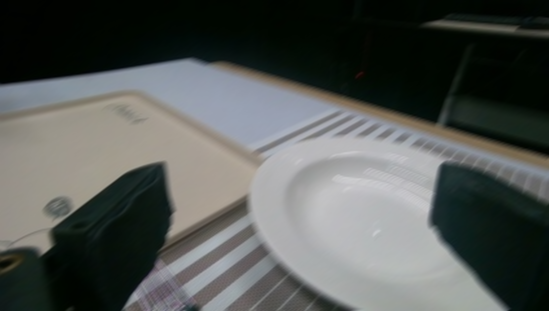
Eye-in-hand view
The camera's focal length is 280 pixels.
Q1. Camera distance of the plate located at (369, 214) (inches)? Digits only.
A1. 9.8

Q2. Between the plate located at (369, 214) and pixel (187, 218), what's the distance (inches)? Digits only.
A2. 6.3

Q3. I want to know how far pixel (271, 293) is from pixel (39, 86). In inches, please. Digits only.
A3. 24.7

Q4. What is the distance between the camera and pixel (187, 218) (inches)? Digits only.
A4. 9.7

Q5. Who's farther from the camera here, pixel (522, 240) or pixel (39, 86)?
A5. pixel (39, 86)

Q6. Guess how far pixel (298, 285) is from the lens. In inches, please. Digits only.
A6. 7.7

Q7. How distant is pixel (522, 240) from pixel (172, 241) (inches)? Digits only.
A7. 8.2

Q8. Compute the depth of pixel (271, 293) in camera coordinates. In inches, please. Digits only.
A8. 7.5

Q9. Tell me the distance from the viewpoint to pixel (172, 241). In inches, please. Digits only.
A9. 8.5

